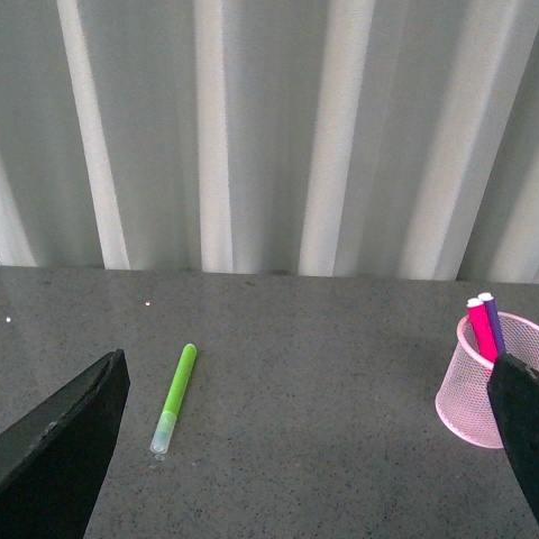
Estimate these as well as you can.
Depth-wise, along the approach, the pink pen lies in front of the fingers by twenty-four centimetres.
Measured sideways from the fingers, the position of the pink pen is eighteen centimetres right.
